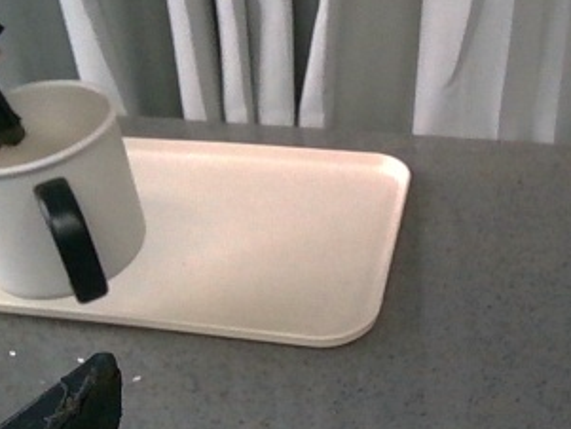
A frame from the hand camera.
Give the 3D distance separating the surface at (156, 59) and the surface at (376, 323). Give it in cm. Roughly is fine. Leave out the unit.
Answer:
39
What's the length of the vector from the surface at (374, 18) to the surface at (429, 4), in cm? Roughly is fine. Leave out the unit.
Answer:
6
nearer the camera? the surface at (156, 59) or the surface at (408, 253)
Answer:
surface at (408, 253)
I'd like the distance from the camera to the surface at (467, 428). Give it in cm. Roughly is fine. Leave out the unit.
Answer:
39
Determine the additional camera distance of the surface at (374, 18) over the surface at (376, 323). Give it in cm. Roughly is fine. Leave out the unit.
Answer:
18
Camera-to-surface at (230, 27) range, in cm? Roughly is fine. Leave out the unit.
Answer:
66
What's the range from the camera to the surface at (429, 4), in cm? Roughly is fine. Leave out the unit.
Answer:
59
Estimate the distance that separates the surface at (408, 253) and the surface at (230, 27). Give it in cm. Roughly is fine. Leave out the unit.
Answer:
27
